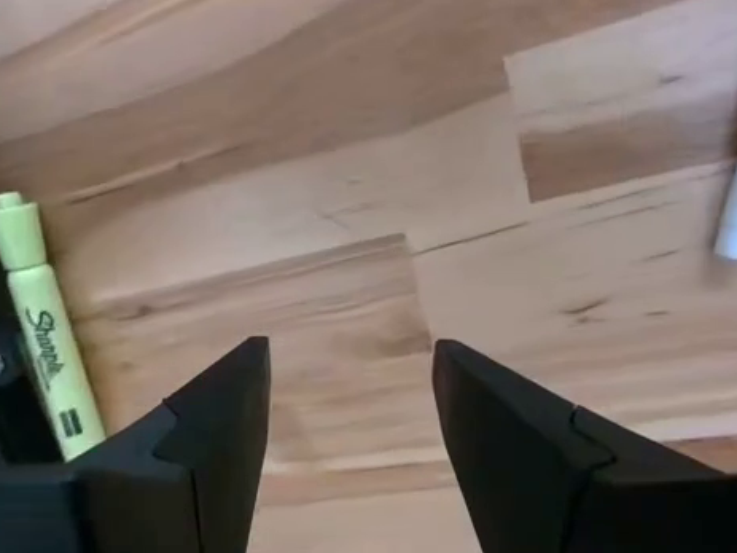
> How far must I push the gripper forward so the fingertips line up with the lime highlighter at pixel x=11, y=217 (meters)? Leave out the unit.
0.094
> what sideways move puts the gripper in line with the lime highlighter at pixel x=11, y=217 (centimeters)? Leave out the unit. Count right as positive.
-12.6
